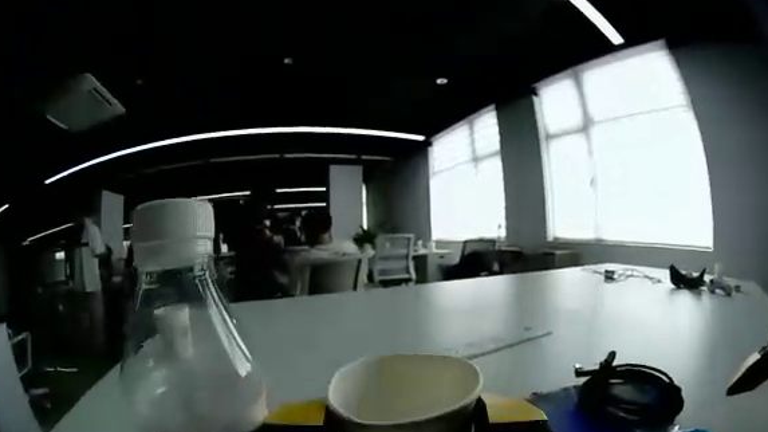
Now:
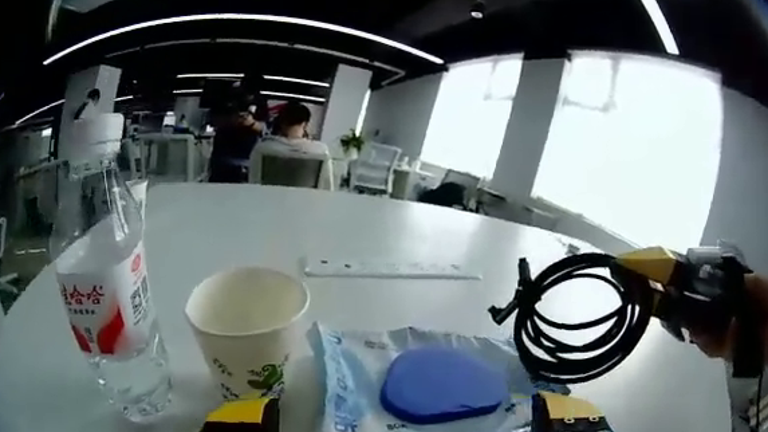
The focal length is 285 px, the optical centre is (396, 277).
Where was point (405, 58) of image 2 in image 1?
[389, 144]
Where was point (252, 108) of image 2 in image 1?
[267, 221]
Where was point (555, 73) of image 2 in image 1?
[528, 112]
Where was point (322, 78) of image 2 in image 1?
[319, 183]
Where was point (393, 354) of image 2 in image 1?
hidden
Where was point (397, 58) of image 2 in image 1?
[382, 146]
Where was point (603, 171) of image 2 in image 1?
[604, 188]
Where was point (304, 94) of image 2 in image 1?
[306, 202]
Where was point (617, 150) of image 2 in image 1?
[609, 163]
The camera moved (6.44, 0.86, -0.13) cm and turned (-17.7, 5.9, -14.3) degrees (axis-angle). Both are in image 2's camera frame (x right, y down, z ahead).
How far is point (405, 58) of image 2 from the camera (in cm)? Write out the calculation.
In image 1: (389, 144)
Lens distortion: too large to triangulate
Depth ≈ 403.3 cm
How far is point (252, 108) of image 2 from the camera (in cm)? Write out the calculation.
In image 1: (267, 221)
Lens distortion: too large to triangulate
Depth ≈ 169.7 cm
